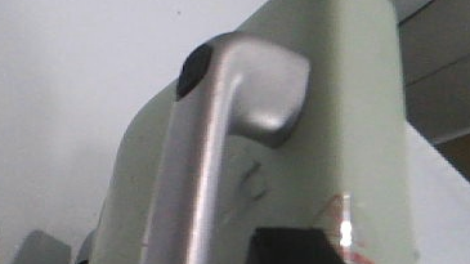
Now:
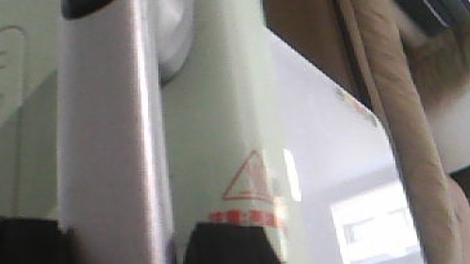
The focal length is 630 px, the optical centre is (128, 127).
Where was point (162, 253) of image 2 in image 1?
moved
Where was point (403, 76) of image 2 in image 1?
out of view
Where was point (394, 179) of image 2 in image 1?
out of view
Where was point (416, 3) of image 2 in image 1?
out of view
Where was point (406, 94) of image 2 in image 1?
out of view
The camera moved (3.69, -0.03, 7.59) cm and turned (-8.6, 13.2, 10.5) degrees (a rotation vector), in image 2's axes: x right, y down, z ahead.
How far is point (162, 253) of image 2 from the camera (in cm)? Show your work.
Same point in image 1: it moved, so can't triangulate
Depth ≈ 10.1 cm
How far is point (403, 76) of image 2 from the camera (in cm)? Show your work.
Same point in image 1: out of view, so can't triangulate
Depth ≈ 161.1 cm
